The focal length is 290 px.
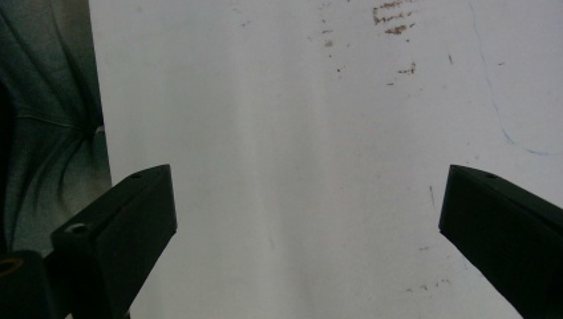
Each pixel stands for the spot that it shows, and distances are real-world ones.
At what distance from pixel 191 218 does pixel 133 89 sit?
0.110 metres

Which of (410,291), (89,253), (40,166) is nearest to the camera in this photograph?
(89,253)

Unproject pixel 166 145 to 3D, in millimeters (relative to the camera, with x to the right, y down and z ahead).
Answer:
(-87, -10, 220)

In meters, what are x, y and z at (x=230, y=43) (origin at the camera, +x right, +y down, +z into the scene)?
(-0.040, -0.091, 0.226)

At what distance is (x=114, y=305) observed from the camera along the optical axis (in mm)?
64

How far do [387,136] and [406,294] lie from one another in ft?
0.384

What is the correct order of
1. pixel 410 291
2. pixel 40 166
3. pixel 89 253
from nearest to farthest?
pixel 89 253 < pixel 410 291 < pixel 40 166

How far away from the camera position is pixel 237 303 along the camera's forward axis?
0.689ft

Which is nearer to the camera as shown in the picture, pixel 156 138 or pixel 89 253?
pixel 89 253

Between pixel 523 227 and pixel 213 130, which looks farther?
pixel 213 130

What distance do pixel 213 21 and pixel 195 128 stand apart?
0.086 meters

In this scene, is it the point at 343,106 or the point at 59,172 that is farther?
the point at 59,172

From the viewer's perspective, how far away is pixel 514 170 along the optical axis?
0.708 ft

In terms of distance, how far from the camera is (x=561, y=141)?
21.7 cm

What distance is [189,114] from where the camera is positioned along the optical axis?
8.74 inches

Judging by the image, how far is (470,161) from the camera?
217 millimetres

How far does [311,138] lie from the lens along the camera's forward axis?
0.219m

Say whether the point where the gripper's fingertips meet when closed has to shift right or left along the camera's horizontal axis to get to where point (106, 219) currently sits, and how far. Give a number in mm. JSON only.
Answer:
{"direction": "left", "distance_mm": 48}

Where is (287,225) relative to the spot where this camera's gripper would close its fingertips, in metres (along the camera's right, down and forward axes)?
(-0.004, 0.042, 0.102)

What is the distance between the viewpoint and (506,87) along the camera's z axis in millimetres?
221

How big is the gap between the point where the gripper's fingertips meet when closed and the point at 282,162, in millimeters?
106

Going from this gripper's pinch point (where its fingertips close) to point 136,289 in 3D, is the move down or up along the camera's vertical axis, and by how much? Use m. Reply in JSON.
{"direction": "down", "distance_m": 0.026}

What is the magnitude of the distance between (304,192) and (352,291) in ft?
0.263

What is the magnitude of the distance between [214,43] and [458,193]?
201 millimetres

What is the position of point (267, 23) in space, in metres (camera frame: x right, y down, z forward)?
(-0.011, -0.107, 0.227)

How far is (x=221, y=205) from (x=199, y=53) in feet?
0.390

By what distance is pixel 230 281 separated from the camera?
21.1 cm
